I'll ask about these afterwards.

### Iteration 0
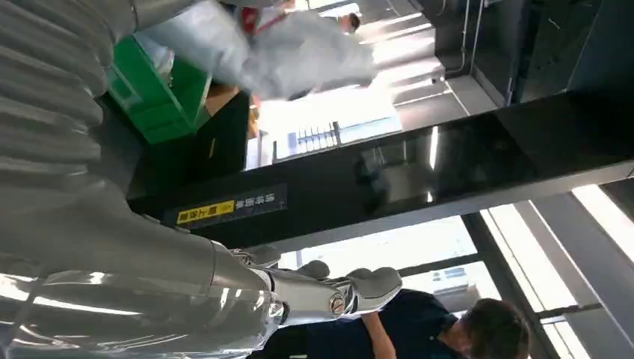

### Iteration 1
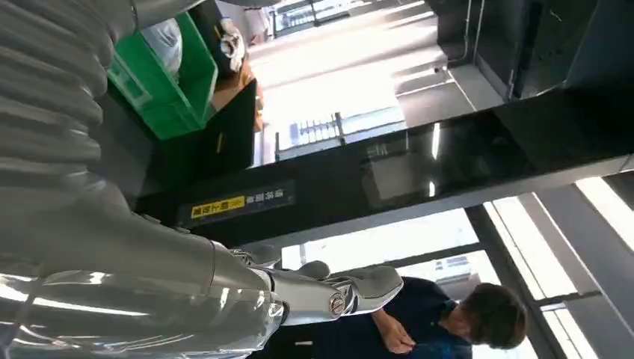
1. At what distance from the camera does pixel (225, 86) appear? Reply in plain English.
The estimated depth of pixel (225, 86) from the camera is 1007 mm.
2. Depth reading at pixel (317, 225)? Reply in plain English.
From the lens, pixel (317, 225) is about 417 mm away.
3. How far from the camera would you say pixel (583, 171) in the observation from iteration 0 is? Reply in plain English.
Seen from the camera, pixel (583, 171) in the observation from iteration 0 lies at a depth of 360 mm.
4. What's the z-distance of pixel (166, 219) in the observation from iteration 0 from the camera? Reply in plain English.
Along the camera's viewing axis, pixel (166, 219) in the observation from iteration 0 is 455 mm out.
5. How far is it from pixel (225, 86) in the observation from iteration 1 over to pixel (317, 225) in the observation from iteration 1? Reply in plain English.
The vector from pixel (225, 86) in the observation from iteration 1 to pixel (317, 225) in the observation from iteration 1 has a length of 746 mm.
